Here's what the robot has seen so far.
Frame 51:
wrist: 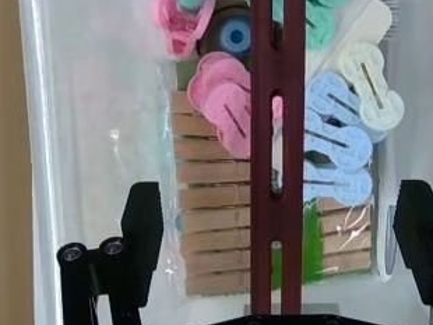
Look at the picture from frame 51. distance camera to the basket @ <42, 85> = 0.219m
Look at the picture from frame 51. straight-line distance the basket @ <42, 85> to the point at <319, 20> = 0.159m
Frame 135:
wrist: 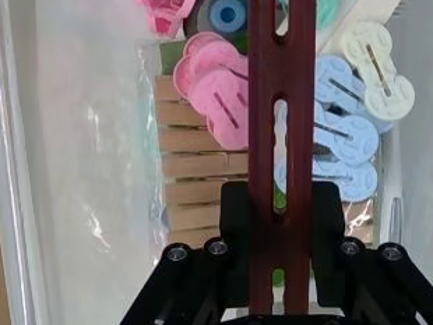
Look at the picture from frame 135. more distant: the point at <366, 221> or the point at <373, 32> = the point at <366, 221>
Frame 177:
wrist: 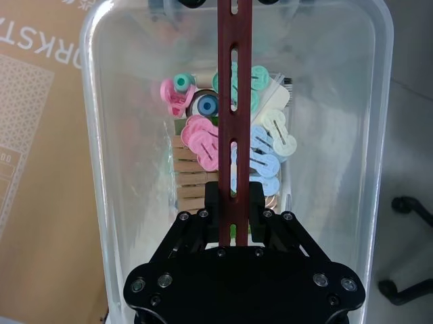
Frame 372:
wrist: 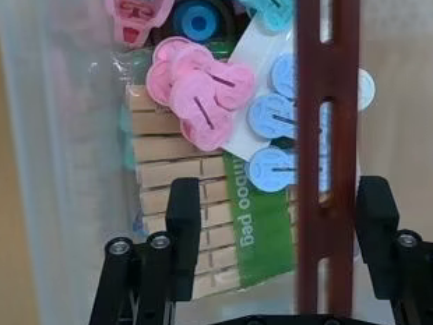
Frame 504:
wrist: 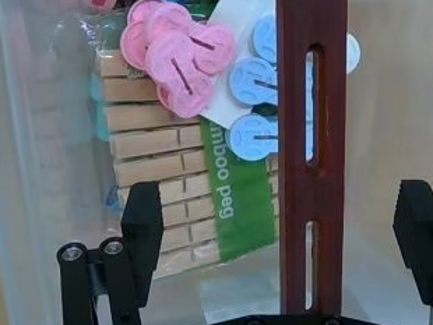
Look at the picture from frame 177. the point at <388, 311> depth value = 1.059m
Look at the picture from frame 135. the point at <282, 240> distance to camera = 0.168m
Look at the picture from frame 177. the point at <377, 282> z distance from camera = 1.048m
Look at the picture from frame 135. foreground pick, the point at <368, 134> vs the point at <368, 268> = the point at <368, 268>
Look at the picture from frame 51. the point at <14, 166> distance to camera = 0.434m
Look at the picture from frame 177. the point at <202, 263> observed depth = 0.116m
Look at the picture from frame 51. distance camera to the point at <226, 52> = 0.303m
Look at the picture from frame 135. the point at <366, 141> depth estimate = 0.298m
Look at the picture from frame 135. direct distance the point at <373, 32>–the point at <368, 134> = 0.055m
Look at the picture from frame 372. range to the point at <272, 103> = 0.301m
